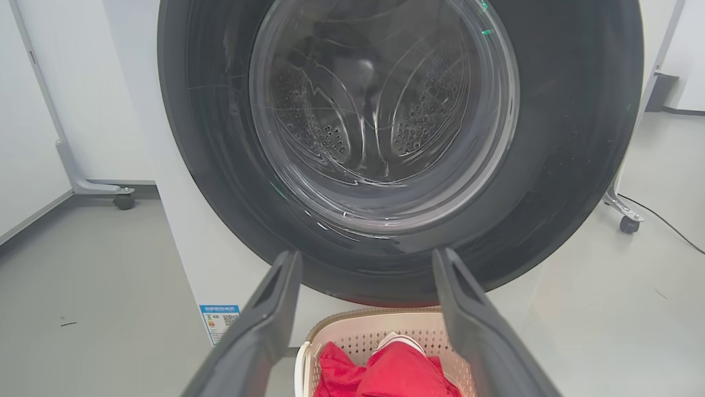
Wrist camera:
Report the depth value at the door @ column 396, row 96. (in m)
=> Roughly 0.443 m
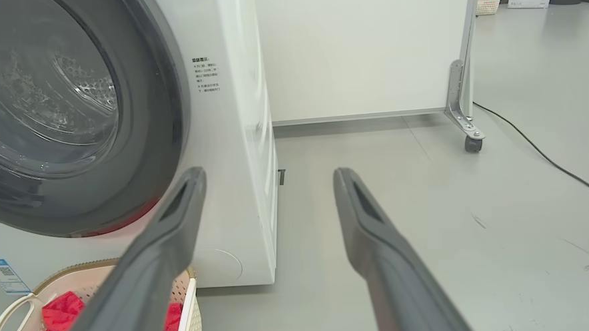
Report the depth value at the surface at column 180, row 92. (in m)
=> Roughly 0.372 m
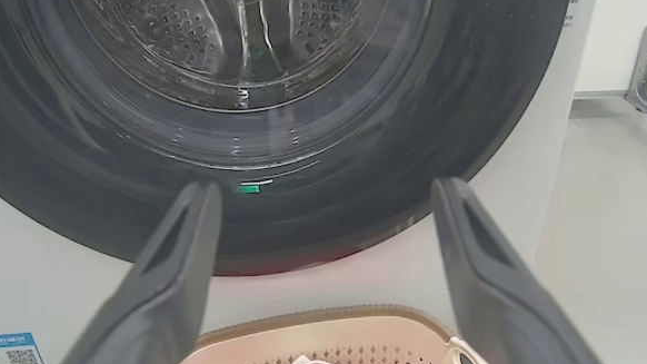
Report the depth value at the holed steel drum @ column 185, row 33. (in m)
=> Roughly 0.435 m
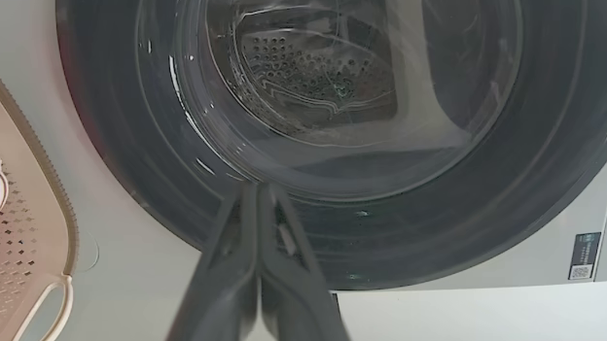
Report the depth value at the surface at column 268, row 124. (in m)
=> Roughly 0.479 m
